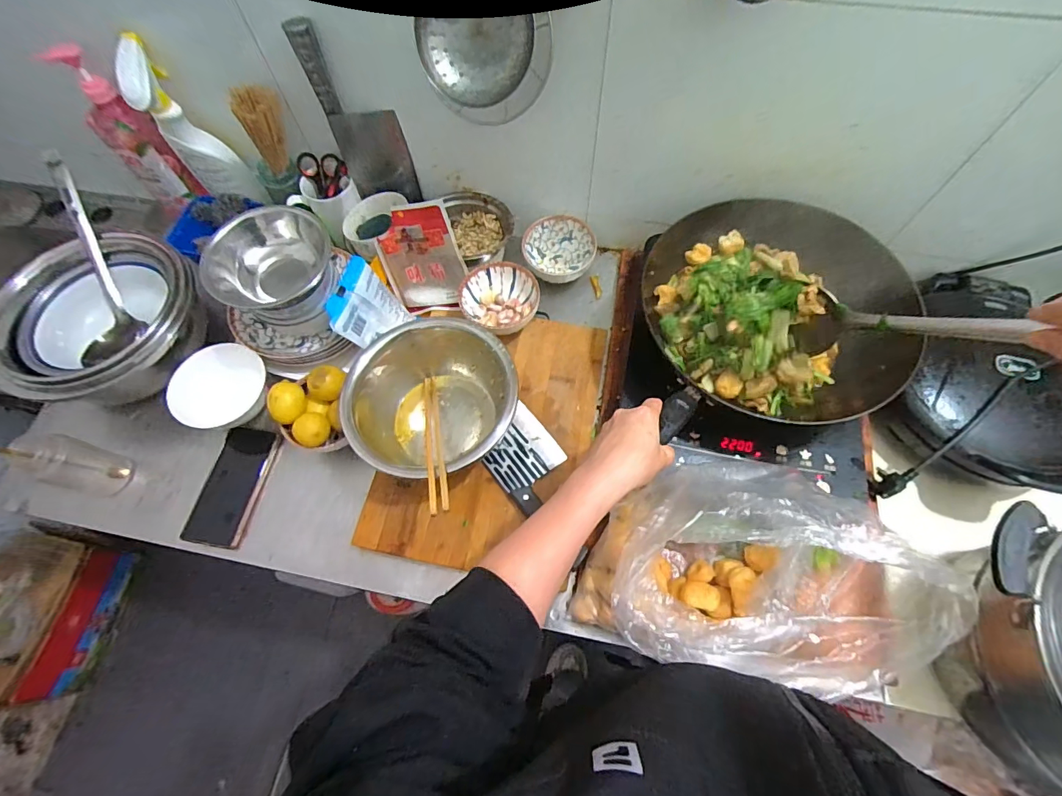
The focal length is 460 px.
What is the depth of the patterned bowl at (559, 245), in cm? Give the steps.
Opposite edges: (521, 248), (598, 248)
True size ≈ 12.6 cm
Size in pixels = 598 − 521 = 77 px
Distance = focal length × true size / size in pixels = 460 × 12.6 / 77 = 75.3 cm
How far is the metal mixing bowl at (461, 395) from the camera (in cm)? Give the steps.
Opposite edges: (339, 398), (519, 398)
True size ≈ 23.3 cm
Size in pixels = 519 − 339 = 180 px
Distance = focal length × true size / size in pixels = 460 × 23.3 / 180 = 59.5 cm
